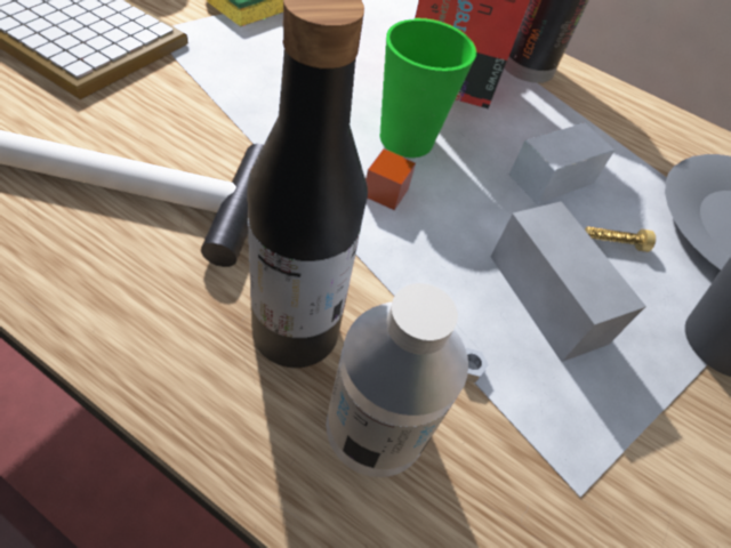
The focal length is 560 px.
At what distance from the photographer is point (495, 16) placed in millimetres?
502

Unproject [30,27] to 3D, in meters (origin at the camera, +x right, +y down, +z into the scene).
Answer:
(-0.311, -0.228, 0.520)

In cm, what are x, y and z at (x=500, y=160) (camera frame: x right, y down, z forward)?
(12.8, -10.7, 52.8)

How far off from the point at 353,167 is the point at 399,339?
0.267ft

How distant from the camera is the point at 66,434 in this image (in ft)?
3.749

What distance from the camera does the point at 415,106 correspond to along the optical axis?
1.508ft

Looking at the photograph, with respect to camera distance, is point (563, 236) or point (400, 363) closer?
point (400, 363)

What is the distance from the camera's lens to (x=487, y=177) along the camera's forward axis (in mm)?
511

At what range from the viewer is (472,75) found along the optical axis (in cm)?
55.0

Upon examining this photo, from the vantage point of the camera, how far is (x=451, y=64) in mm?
483

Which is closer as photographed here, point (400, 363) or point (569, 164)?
point (400, 363)

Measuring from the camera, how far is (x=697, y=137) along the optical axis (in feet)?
1.973

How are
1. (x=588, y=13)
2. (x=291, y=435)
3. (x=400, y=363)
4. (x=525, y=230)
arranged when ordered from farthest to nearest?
(x=588, y=13) → (x=525, y=230) → (x=291, y=435) → (x=400, y=363)

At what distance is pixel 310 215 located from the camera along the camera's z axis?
0.842ft

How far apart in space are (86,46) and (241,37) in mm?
152

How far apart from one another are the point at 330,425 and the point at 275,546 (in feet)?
0.230

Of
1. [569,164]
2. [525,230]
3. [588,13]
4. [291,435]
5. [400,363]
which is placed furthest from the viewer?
[588,13]

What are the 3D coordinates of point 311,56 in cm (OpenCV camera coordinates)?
(-2.0, -8.0, 20.7)

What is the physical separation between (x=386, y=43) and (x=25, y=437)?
1.105m

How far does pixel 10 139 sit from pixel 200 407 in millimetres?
258

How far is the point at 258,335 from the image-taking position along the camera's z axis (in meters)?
0.357

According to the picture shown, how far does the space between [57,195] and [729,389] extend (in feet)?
1.714

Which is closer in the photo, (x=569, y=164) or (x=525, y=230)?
(x=525, y=230)
